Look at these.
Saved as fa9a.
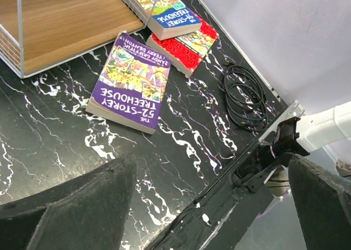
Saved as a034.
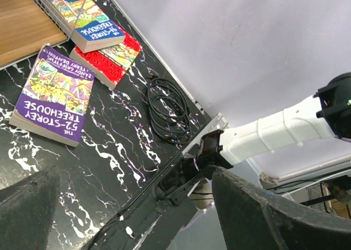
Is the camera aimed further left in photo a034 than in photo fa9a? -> No
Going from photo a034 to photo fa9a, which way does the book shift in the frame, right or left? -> Right
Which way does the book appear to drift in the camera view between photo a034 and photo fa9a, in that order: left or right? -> Right
